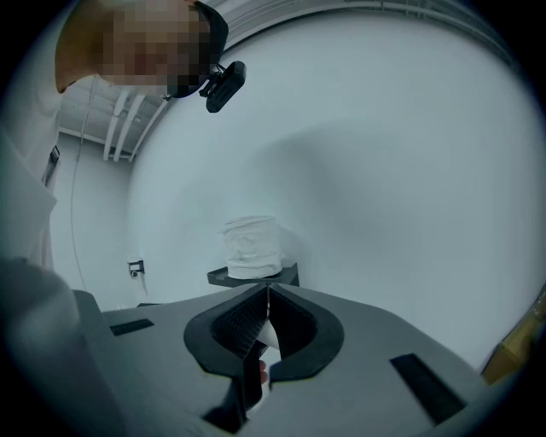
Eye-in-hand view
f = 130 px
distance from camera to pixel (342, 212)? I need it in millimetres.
225

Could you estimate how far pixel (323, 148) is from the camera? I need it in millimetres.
245

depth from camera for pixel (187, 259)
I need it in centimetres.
40.9

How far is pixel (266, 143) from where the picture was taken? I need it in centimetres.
30.4

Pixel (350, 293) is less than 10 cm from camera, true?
no

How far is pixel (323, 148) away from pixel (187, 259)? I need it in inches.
21.4

